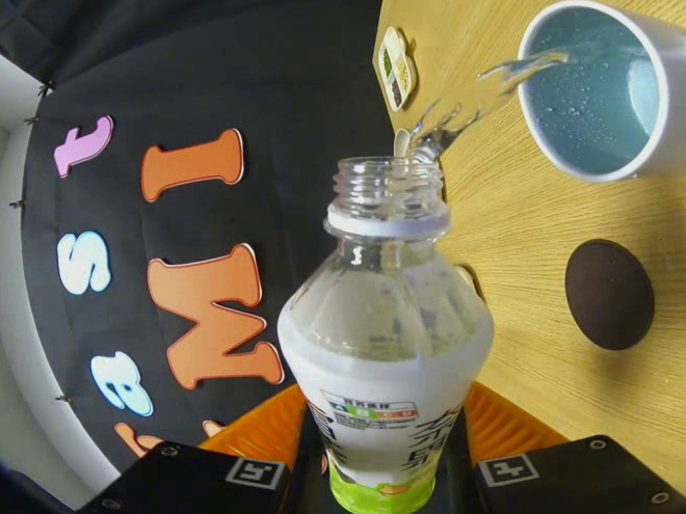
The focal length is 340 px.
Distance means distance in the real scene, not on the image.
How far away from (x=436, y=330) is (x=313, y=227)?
2.323ft

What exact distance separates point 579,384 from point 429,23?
0.580m

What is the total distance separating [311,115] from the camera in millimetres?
796

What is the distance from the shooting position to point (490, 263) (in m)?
0.428

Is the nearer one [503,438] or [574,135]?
[503,438]

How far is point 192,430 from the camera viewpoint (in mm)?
769

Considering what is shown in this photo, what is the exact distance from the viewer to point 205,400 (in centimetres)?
76.8

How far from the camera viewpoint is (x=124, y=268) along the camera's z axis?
0.811m

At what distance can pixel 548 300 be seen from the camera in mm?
305

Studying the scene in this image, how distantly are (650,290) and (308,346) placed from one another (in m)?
0.240

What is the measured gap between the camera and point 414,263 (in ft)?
0.275

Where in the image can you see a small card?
(397, 68)

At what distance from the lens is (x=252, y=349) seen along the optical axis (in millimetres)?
763

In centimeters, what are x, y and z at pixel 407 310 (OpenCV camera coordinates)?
(1.5, 1.5, 8.0)

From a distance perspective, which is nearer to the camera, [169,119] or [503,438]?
[503,438]

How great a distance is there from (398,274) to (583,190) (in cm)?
23.7

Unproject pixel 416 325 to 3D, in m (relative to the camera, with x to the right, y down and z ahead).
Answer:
(0.017, 0.019, 0.078)

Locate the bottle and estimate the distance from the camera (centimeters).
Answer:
(384, 336), 7.8 centimeters
